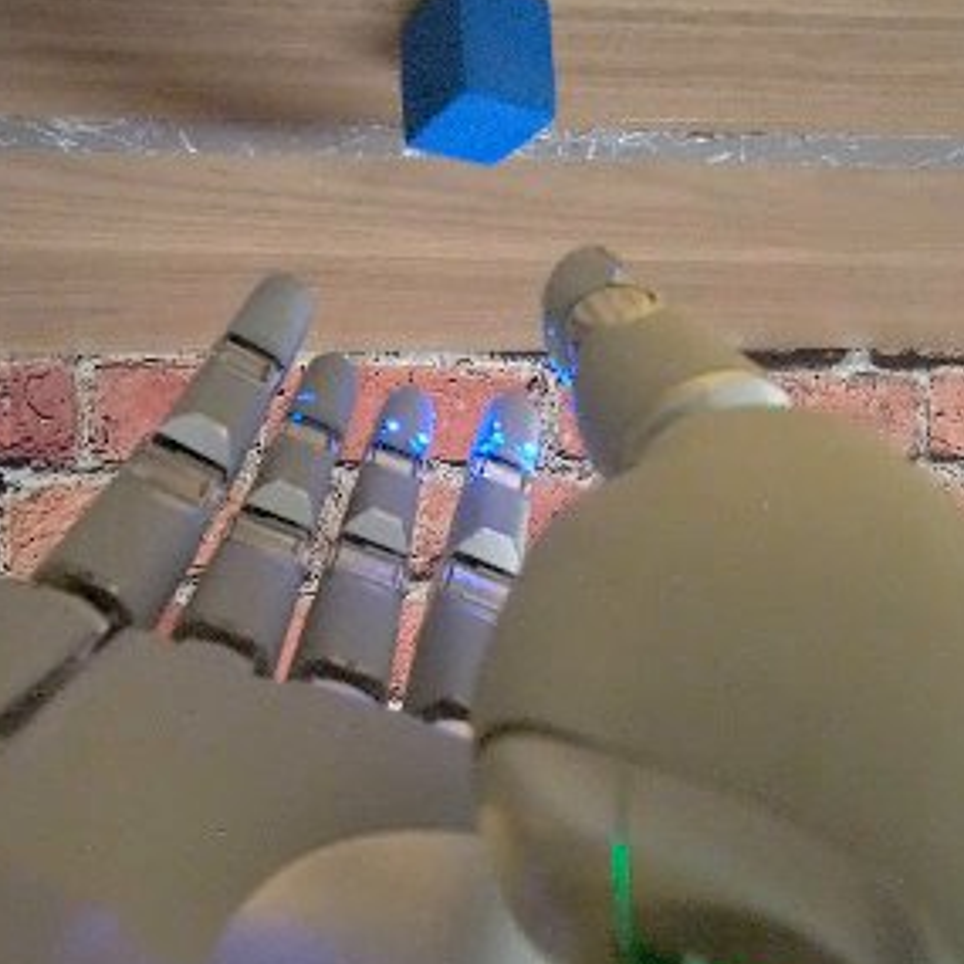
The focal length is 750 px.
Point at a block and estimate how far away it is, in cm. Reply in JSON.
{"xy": [478, 59], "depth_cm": 15.9}
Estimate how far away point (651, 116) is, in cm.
22.0
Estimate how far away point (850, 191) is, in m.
0.274
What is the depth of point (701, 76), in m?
0.200
